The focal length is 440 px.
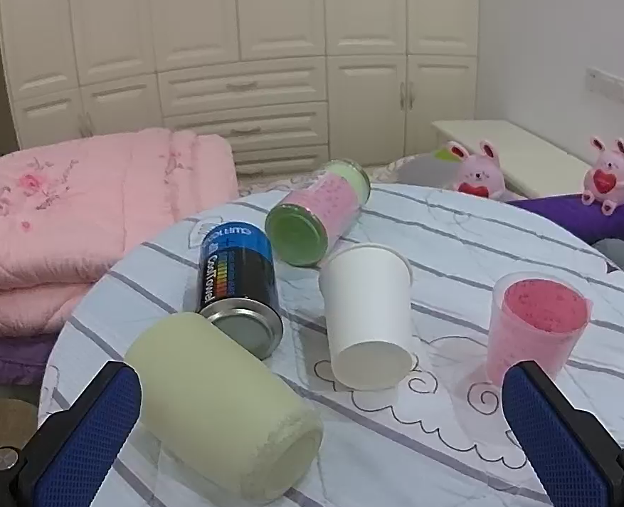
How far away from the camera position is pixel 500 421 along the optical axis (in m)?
0.250

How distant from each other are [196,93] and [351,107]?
734mm

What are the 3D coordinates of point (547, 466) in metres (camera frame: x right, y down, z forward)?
(0.052, 0.048, 0.079)

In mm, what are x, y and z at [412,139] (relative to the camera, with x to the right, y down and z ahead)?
(506, -575, 2128)

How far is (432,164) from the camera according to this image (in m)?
1.410

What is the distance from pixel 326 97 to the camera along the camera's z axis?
6.471 ft

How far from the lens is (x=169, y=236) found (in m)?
0.481

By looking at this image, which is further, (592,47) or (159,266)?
(592,47)

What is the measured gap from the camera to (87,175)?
111.4 centimetres

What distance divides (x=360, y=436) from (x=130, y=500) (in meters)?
0.144

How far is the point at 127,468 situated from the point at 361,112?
6.599 ft

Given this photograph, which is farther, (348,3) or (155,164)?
(348,3)

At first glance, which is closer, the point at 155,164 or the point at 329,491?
the point at 329,491

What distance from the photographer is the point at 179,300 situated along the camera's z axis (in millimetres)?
377

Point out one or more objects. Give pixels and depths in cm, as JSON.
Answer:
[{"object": "pale green cup", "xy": [225, 419], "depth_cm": 19.8}]

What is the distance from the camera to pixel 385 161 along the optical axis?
7.129ft

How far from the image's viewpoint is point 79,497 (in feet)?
0.236
